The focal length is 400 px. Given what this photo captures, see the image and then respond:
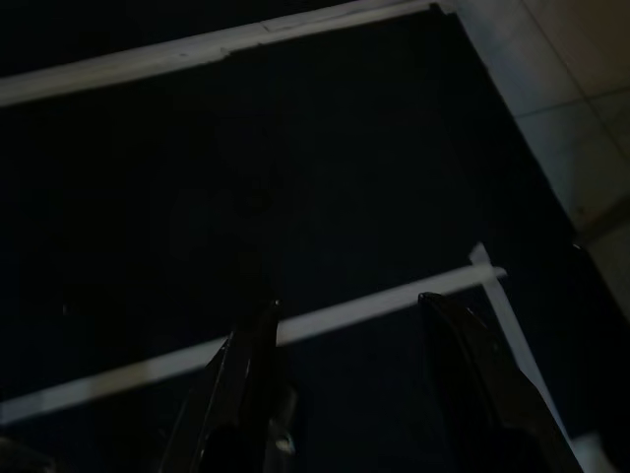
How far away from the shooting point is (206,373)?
7.7 cm

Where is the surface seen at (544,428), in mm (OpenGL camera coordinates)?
(38, -32, -65)

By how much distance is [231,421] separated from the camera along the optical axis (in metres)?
0.067

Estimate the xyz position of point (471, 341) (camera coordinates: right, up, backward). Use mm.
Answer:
(32, -22, -81)

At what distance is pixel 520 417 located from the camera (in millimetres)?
66

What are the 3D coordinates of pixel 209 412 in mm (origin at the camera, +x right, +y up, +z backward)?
(-18, -31, -69)

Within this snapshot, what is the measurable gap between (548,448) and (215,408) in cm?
5.5

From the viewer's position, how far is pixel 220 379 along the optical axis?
7.5 cm

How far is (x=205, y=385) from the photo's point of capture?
74 mm

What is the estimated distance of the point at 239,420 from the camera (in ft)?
0.222

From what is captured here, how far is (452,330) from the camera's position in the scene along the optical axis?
0.281 ft

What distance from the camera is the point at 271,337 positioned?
9.4 centimetres

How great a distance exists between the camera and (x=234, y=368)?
7.7 cm
